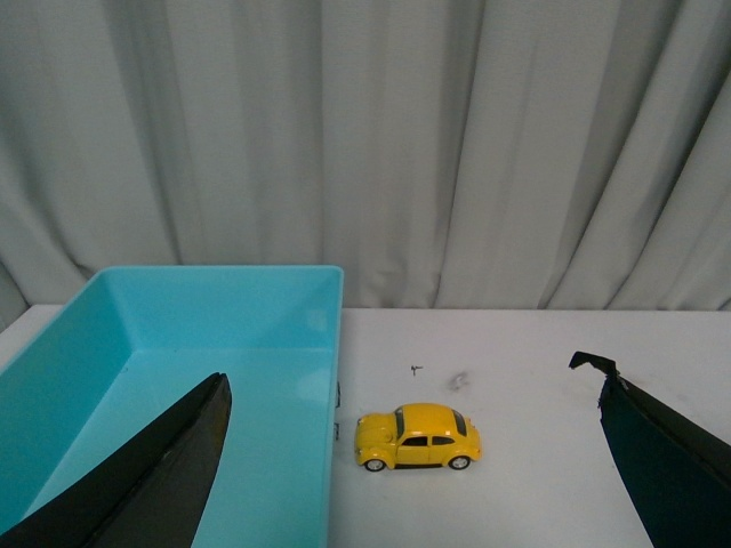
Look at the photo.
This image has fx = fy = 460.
1. If I'm looking through this camera, how far away is the point at (x=406, y=460)? Answer in a sentence.
I'd estimate 372 millimeters.
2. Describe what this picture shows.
A yellow toy car sits on a white table beside an empty light blue bin, with a grey curtain behind and two dark gripper fingers at the lower edges.
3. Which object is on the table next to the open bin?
A toy car is on the table next to the bin.
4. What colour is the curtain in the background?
The curtain is grey.
